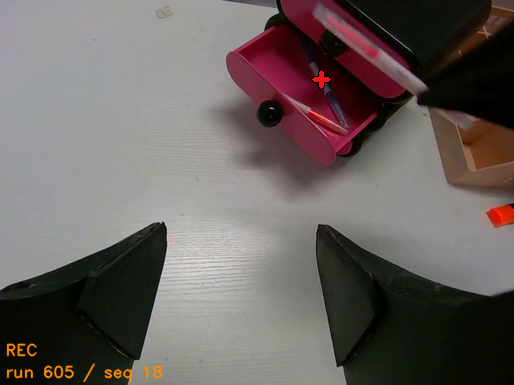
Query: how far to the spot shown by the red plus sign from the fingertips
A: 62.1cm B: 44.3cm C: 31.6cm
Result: C
